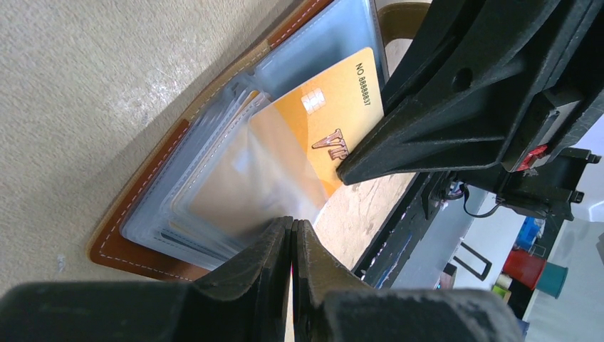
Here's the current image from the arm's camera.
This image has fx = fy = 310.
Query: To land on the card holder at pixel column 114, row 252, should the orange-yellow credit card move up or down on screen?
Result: down
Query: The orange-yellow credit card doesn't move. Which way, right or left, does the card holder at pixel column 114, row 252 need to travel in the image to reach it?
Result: right
